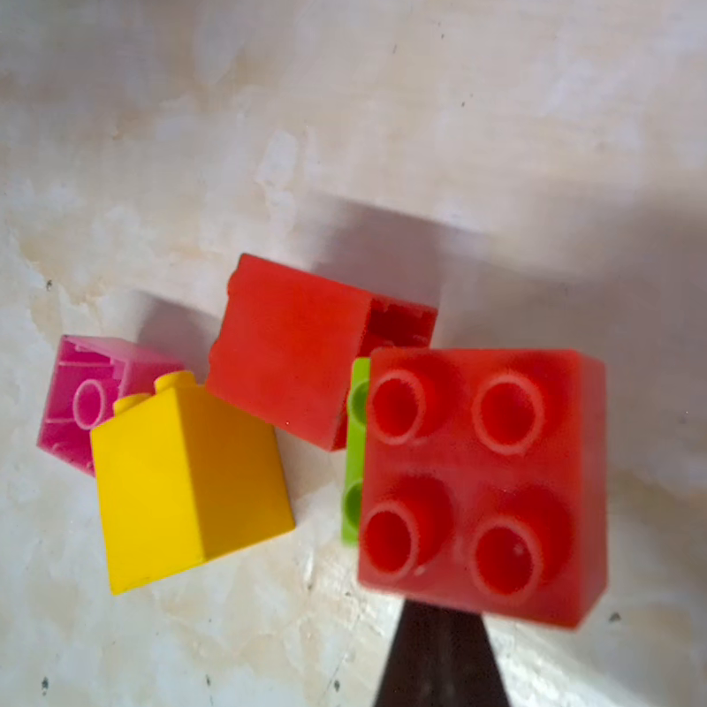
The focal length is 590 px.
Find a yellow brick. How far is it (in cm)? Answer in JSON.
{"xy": [183, 455], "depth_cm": 14.1}
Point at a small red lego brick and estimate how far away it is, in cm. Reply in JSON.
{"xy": [483, 463], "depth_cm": 8.1}
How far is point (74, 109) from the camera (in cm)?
23.0
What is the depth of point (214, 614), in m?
0.169
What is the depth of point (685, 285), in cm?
12.7
